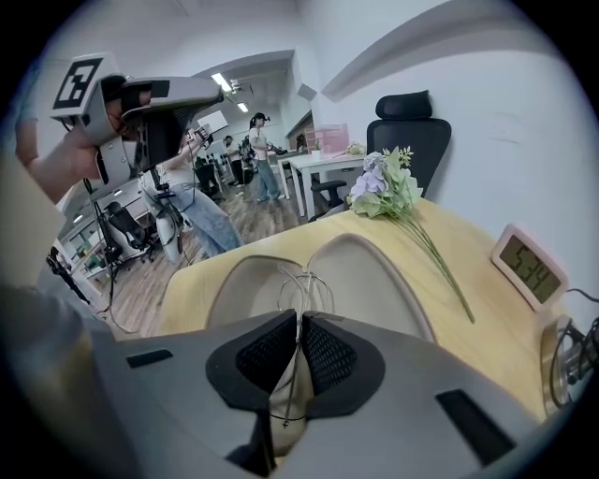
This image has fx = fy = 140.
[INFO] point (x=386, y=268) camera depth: 9.7 cm.
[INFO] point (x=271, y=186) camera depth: 252.1 cm.
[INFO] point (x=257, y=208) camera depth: 249.4 cm.
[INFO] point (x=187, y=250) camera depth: 173.9 cm.
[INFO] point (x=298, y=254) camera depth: 20.6 cm.
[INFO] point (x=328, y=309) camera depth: 13.1 cm.
